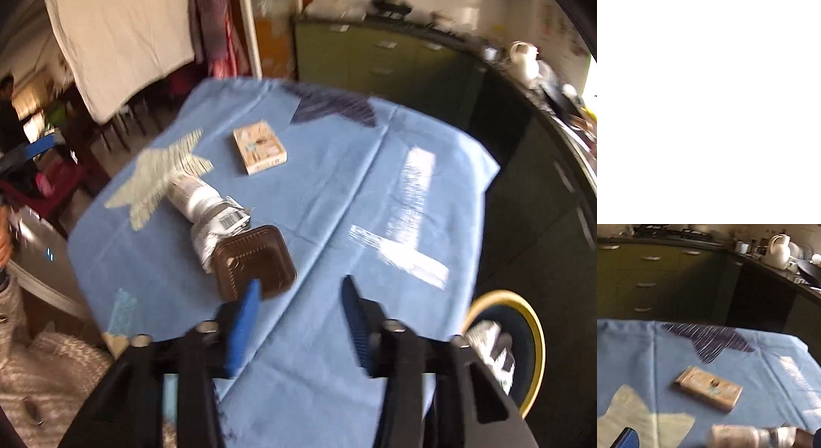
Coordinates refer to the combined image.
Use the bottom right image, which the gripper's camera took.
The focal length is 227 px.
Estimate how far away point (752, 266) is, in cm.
146.8
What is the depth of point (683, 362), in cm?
46.2
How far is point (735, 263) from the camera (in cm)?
164.0
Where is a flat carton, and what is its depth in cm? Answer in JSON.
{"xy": [707, 387], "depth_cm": 40.3}
